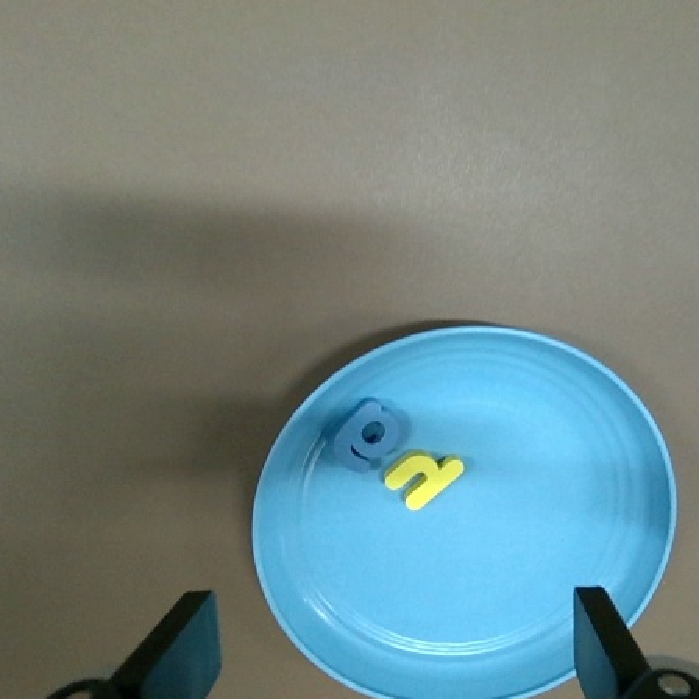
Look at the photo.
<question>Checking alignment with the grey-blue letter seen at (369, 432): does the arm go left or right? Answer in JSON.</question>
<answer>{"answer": "left"}</answer>
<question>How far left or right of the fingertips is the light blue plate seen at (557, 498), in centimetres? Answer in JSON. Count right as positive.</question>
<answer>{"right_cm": 7.2}</answer>
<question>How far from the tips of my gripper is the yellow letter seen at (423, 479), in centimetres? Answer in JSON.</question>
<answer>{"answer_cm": 12.2}</answer>
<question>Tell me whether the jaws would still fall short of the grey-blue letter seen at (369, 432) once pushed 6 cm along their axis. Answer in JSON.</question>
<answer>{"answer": true}</answer>
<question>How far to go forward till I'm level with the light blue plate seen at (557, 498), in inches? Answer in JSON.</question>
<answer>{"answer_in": 5.3}</answer>
